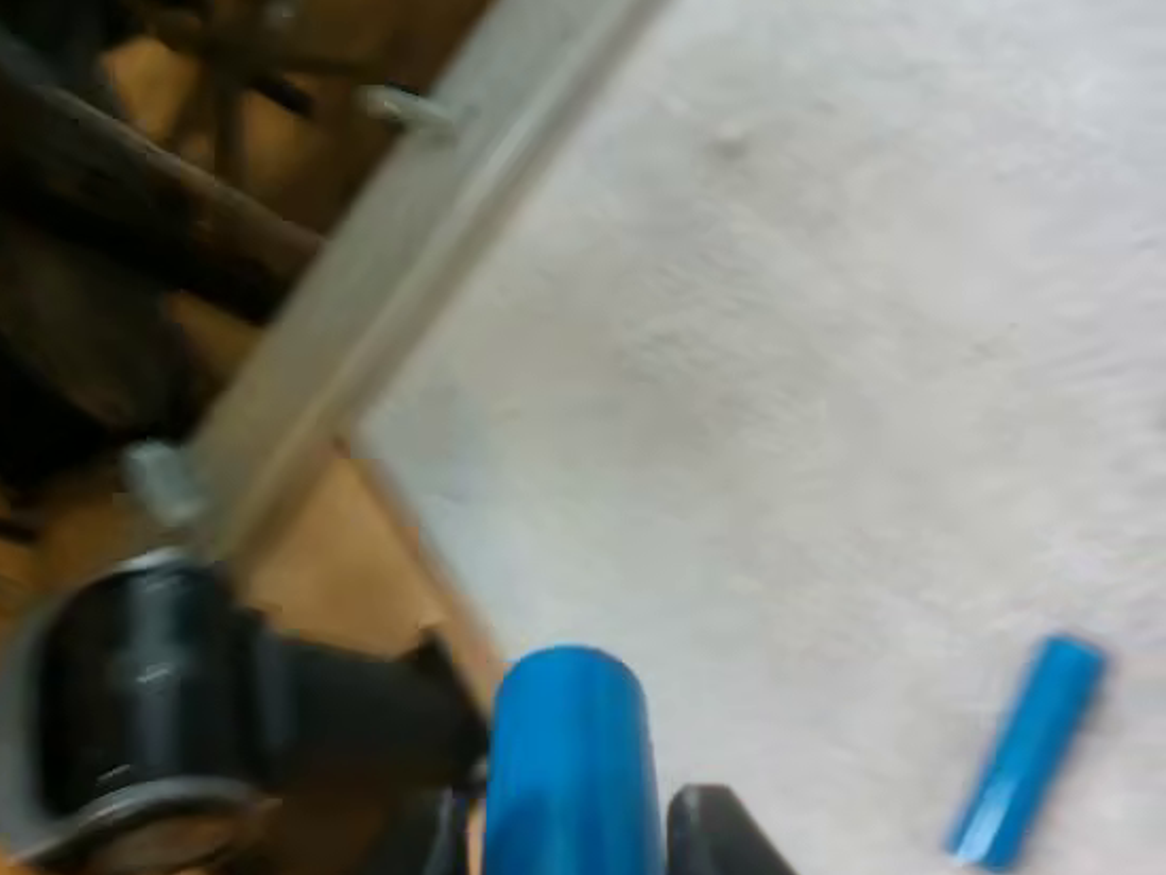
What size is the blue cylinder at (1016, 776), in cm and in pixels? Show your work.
Physical span ≈ 6.5 cm
Edges: (976, 862), (1080, 641)
Apparent span = √((1080 − 976)² + (862 − 641)²) = 244 px
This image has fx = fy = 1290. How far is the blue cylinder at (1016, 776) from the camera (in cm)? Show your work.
Distance from the camera = focal length × physical span / apparent span = 1290 × 6.5 / 244 = 34.4 cm
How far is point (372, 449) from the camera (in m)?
0.596
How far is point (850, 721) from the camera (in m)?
0.395
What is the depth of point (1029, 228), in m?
0.398
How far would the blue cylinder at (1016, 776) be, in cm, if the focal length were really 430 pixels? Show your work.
Distance from the camera = focal length × physical span / apparent span = 430 × 6.5 / 244 = 11.5 cm
